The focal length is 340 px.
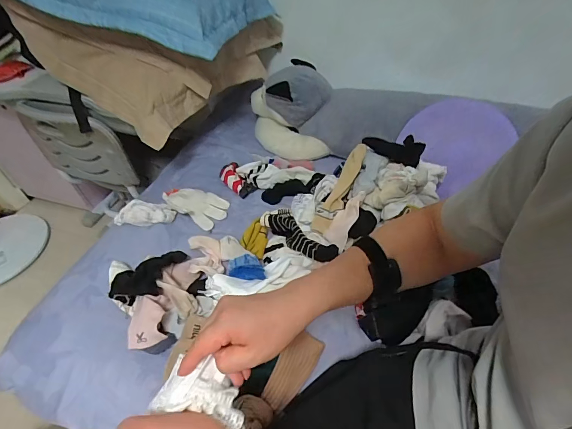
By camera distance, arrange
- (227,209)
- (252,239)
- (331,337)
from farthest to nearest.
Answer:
(227,209) → (252,239) → (331,337)

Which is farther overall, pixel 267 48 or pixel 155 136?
pixel 267 48

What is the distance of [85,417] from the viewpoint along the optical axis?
551 mm

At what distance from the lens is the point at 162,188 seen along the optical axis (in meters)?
0.898

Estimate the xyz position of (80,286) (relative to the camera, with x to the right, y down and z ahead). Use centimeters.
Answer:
(-41.4, 14.5, 68.1)

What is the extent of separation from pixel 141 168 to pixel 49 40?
1.501ft

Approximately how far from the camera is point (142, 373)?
561mm

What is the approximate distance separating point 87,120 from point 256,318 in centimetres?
83.1

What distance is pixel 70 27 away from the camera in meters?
0.833

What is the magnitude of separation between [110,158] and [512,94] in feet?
4.038

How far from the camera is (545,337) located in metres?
0.245

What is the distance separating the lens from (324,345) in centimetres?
56.0

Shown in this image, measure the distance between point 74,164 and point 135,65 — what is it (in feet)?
1.438

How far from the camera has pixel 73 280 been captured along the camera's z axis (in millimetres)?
701

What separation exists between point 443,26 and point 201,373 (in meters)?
1.014

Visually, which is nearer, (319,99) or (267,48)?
(319,99)

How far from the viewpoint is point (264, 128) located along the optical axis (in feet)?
3.123

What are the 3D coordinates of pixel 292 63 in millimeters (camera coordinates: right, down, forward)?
(17, -416, 932)

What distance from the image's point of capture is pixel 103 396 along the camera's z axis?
55.6cm

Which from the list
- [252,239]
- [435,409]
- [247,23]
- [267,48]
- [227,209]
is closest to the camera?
[435,409]

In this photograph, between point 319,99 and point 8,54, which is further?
point 8,54

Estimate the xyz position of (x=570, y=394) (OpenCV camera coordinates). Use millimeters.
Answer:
(185, 117, 220)

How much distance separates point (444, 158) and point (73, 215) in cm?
150.6
